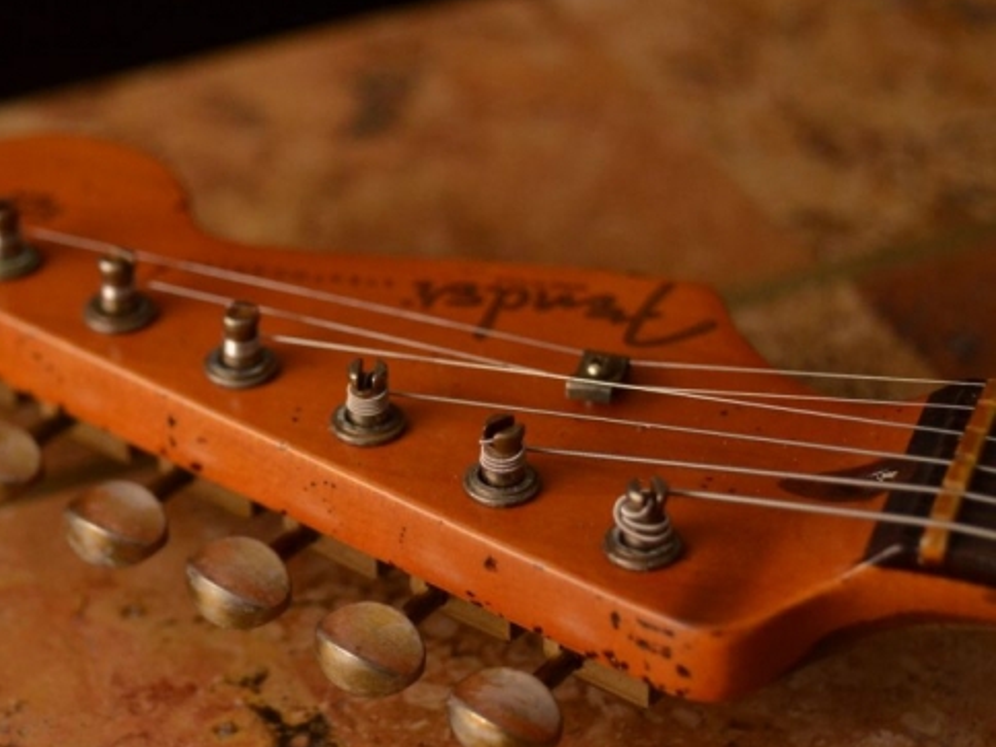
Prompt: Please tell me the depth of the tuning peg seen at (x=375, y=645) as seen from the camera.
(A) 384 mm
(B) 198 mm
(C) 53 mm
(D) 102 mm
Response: (A) 384 mm

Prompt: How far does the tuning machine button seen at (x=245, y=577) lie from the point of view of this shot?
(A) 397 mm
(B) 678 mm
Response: (A) 397 mm

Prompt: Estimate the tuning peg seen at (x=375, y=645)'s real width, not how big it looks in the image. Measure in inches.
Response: 0.6 in

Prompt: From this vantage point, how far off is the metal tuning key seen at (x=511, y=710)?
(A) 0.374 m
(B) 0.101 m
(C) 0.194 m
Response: (A) 0.374 m

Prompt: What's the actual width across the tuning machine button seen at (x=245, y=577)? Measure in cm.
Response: 1.5 cm

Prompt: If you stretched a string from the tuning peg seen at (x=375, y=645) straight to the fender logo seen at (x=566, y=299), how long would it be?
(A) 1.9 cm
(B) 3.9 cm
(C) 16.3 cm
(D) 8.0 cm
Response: (D) 8.0 cm

